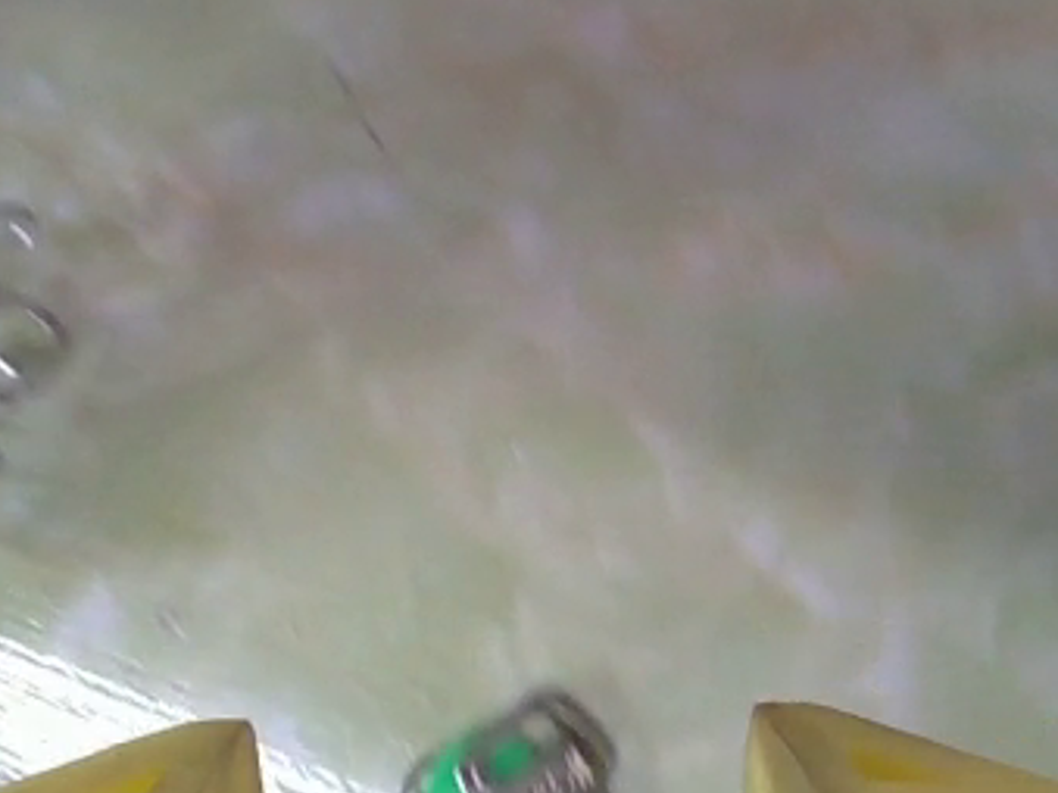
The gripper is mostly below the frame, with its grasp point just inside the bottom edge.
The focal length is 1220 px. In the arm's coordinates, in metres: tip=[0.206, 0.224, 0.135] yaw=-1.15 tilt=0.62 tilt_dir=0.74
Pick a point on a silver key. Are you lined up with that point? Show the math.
Silver key: at (538, 769)
Going straight down, the gripper lands at: (656, 606)
Error right in the picture ≈ -0.021 m
Error up in the picture ≈ -0.028 m
Picture right, in the arm's axes = (cos(yaw), sin(yaw)) = (cos(-1.15), sin(-1.15)) = (0.408, -0.913)
Picture up, in the arm's axes = (-sin(yaw), cos(yaw)) = (0.913, 0.408)
Move = error right × picture right + error up × picture up = -0.021 × (0.408, -0.913) + (-0.028) × (0.913, 0.408) = (-0.034, 0.008) m
Target = tip + move = (0.206, 0.224) + (-0.034, 0.008) = (0.172, 0.232) m
Distance to move = √((-0.034)² + 0.008²) = 0.035 m
Lined up (within 0.02 m)? 0.035 ≥ 0.02, so no
